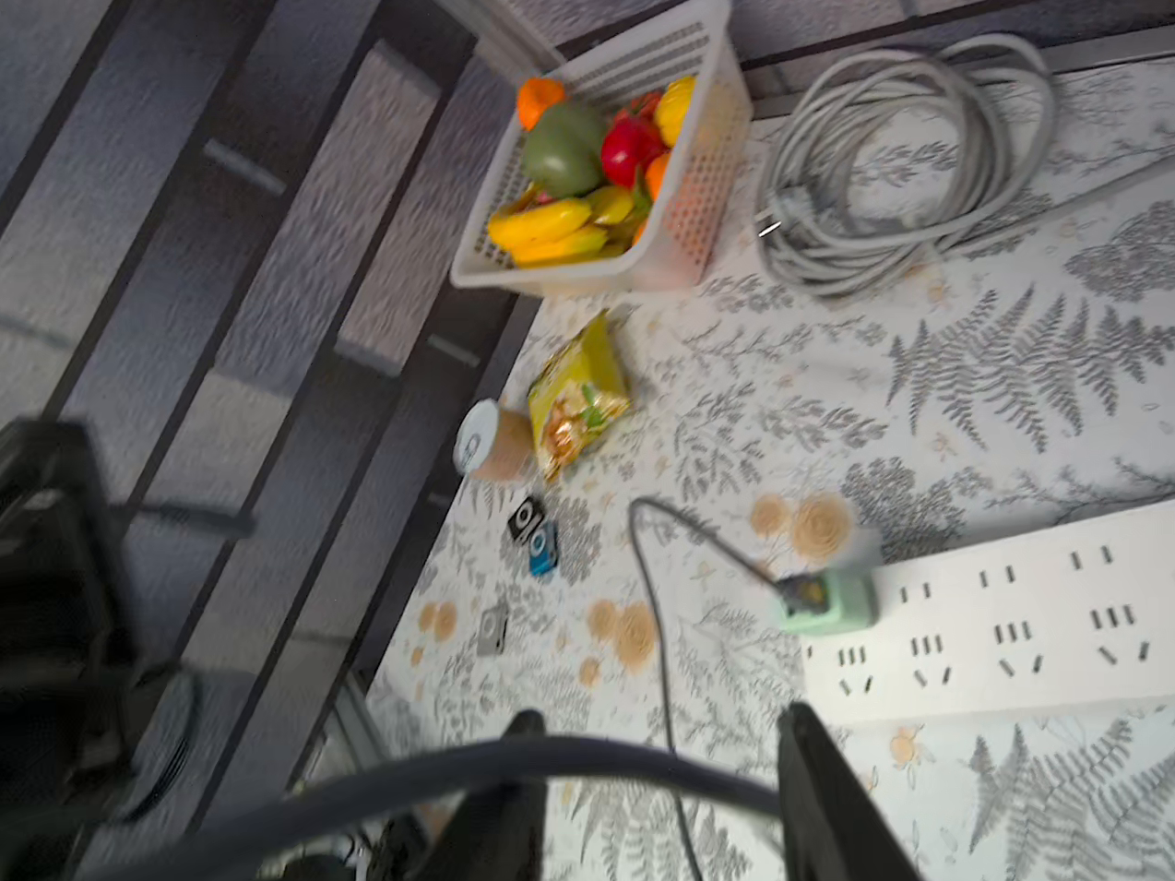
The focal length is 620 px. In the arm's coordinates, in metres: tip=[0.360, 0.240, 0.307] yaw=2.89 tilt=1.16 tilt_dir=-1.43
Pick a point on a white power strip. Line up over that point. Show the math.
White power strip: at (1166, 601)
Where the gripper would land: (658, 742)
Gap right in the picture ~ 0.058 m
Gap up in the picture ~ 0.062 m
Picture right, in the arm's axes = (cos(yaw), sin(yaw)) = (cos(2.89), sin(2.89)) = (-0.969, 0.249)
Picture up, in the arm's axes = (-sin(yaw), cos(yaw)) = (-0.249, -0.969)
Move = gap right * picture right + gap up * picture up = 0.058 * (-0.969, 0.249) + 0.062 * (-0.249, -0.969) = (-0.072, -0.046) m
Target = tip + move = (0.360, 0.240) + (-0.072, -0.046) = (0.288, 0.194) m
Distance to move = sqrt((-0.072)**2 + (-0.046)**2) = 0.085 m
Lined up before moving (within 0.02 m)? 0.085 >= 0.02, so no
